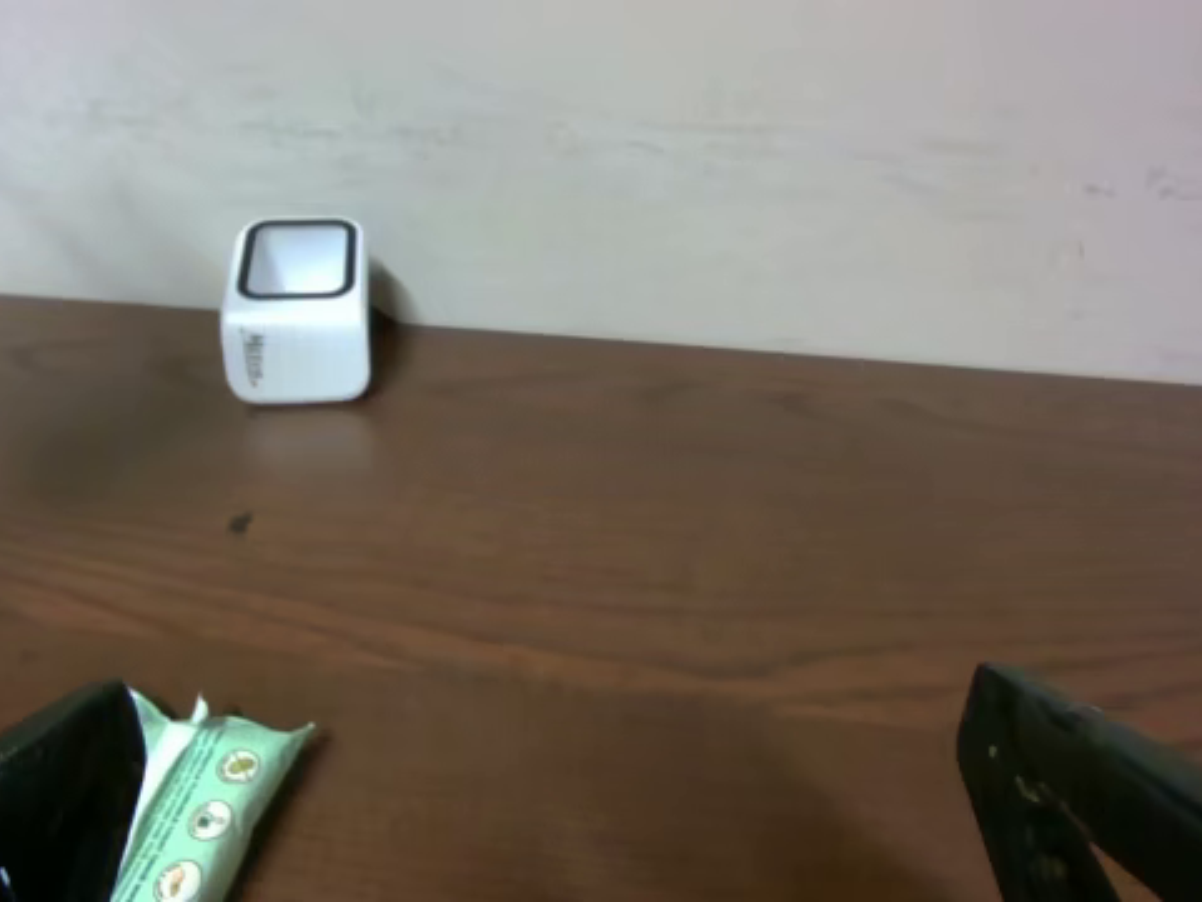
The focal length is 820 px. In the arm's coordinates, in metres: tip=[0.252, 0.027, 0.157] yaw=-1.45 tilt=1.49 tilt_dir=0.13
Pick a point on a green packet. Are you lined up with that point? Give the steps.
Green packet: pixel (219, 765)
Spot straight below the gripper: below the picture
Gap right in the picture ≈ -0.100 m
Gap up in the picture ≈ 0.106 m
Picture right, in the arm's axes = (cos(yaw), sin(yaw)) = (cos(-1.45), sin(-1.45)) = (0.121, -0.993)
Picture up, in the arm's axes = (-sin(yaw), cos(yaw)) = (0.993, 0.121)
Move = gap right × picture right + gap up × picture up = -0.100 × (0.121, -0.993) + 0.106 × (0.993, 0.121) = (0.093, 0.112) m
Target = tip + move = (0.252, 0.027) + (0.093, 0.112) = (0.345, 0.139) m
Length of the move = √(0.093² + 0.112²) = 0.146 m
Lined up (within 0.02 m)? 0.146 ≥ 0.02, so no
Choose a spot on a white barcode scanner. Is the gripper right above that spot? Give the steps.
White barcode scanner: pixel (296, 309)
Spot straight below the gripper: below the picture
Gap right in the picture ≈ -0.147 m
Gap up in the picture ≈ 0.398 m
Picture right, in the arm's axes = (cos(yaw), sin(yaw)) = (cos(-1.45), sin(-1.45)) = (0.121, -0.993)
Picture up, in the arm's axes = (-sin(yaw), cos(yaw)) = (0.993, 0.121)
Move = gap right × picture right + gap up × picture up = -0.147 × (0.121, -0.993) + 0.398 × (0.993, 0.121) = (0.377, 0.194) m
Target = tip + move = (0.252, 0.027) + (0.377, 0.194) = (0.629, 0.221) m
Length of the move = √(0.377² + 0.194²) = 0.424 m
Lined up (within 0.02 m)? 0.424 ≥ 0.02, so no
